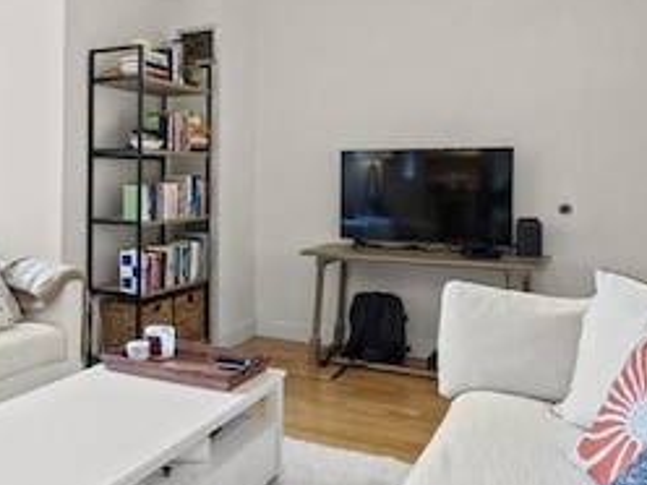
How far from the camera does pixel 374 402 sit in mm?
3685

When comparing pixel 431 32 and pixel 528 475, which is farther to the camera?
pixel 431 32

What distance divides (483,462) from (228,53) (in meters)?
3.31

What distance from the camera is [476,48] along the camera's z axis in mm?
4488

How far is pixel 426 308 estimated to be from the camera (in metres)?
4.56

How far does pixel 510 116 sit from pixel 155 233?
214 centimetres

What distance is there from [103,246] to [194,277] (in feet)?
1.93

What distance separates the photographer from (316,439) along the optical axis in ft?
10.1

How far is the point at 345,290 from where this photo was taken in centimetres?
468

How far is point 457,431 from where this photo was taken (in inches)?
77.8

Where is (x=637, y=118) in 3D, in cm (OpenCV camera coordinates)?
(159, -67, 431)

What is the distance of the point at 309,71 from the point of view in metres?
4.79

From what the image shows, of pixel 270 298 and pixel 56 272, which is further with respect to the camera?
pixel 270 298

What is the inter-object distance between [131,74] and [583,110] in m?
2.47

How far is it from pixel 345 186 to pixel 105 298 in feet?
5.29

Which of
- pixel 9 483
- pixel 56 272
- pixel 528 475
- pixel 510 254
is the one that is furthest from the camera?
pixel 510 254

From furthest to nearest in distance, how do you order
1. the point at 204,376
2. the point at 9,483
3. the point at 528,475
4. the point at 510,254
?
the point at 510,254 > the point at 204,376 > the point at 528,475 > the point at 9,483

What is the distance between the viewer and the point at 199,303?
426 centimetres

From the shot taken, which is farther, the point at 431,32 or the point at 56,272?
the point at 431,32

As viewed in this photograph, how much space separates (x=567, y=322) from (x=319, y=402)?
1.56 meters

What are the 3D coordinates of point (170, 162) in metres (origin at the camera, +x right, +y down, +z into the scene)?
(-0.97, -0.50, 4.42)

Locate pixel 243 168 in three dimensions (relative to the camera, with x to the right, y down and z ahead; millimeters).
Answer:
(-550, -492, 4755)

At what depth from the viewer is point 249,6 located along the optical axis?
4.75m
